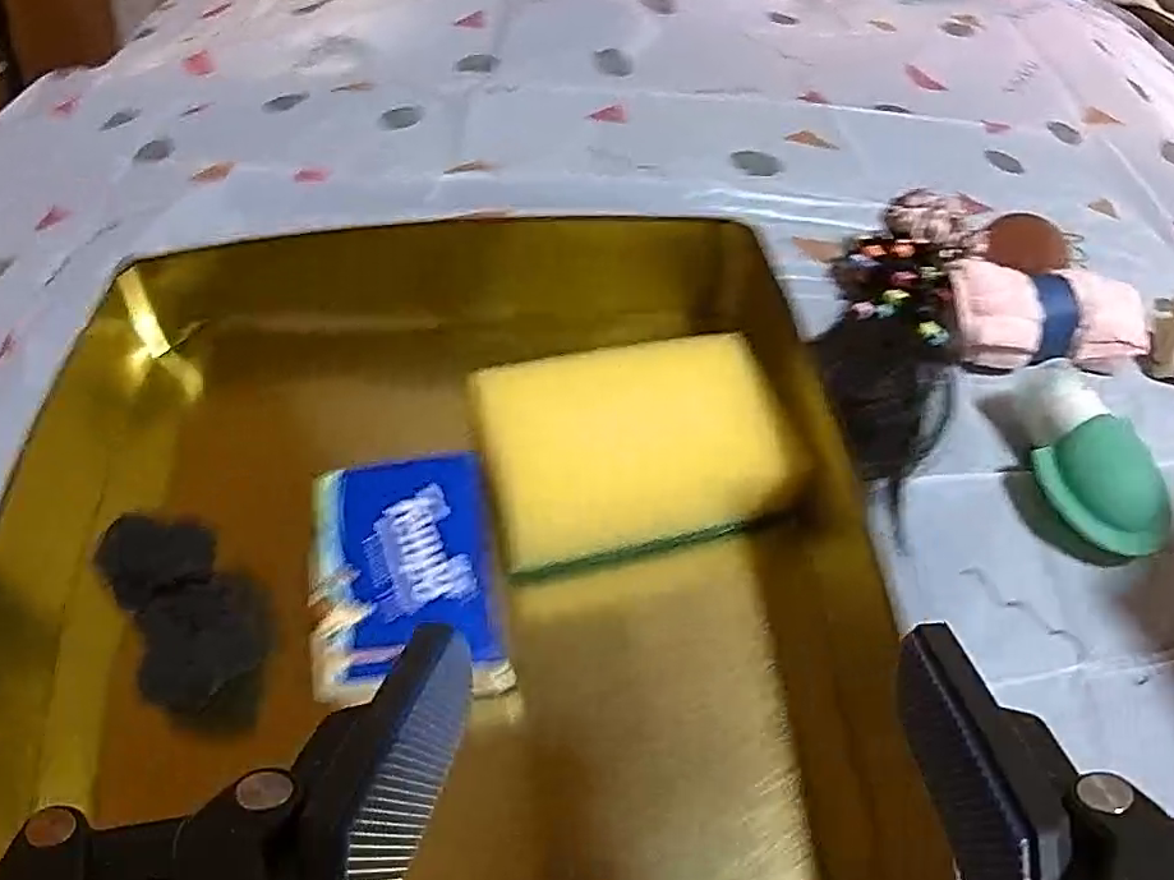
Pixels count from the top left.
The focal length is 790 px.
The yellow sponge less wide than 200 mm?
Yes
What's the length of the vector from the blue tissue packet at (411, 566) to the yellow sponge at (636, 451), in millimeters? Digits only.
80
Next, the distance between the black scrunchie at (187, 611) and the gold tin tray at (59, 424). (Unit: millimeters) Digits only.
97
